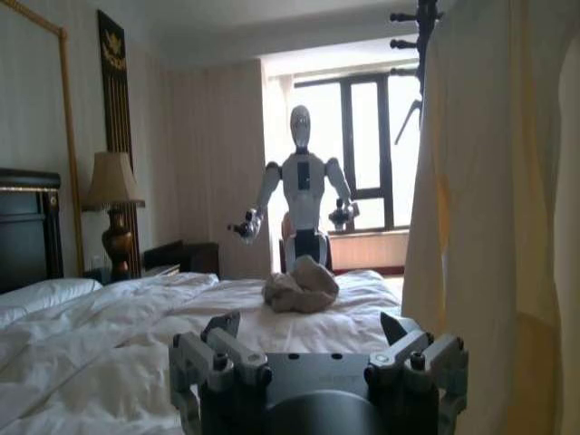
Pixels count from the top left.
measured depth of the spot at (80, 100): 232.4 cm
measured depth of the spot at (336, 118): 478.9 cm
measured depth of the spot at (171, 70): 380.2 cm
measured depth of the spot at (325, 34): 349.7 cm
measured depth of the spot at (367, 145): 480.3 cm
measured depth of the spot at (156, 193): 333.8 cm
